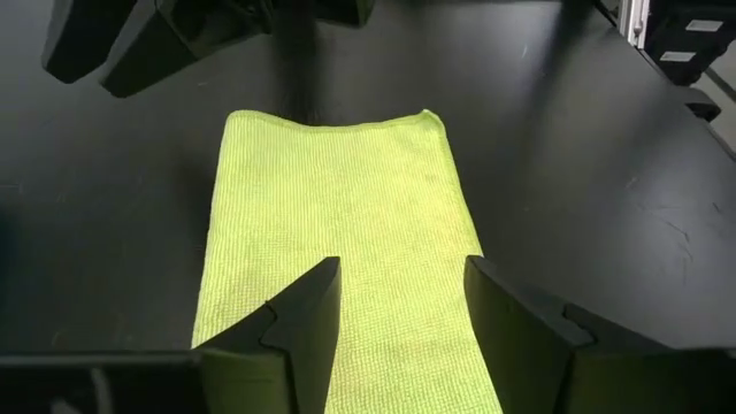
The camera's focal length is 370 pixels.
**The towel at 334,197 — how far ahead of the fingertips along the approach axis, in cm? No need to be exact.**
13 cm

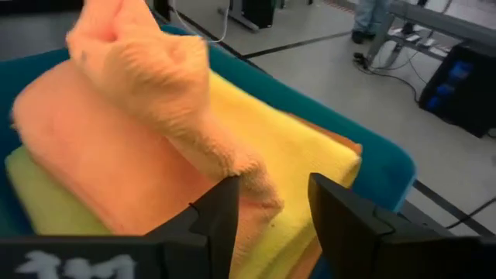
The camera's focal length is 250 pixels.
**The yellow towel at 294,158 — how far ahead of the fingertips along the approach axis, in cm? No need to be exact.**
4 cm

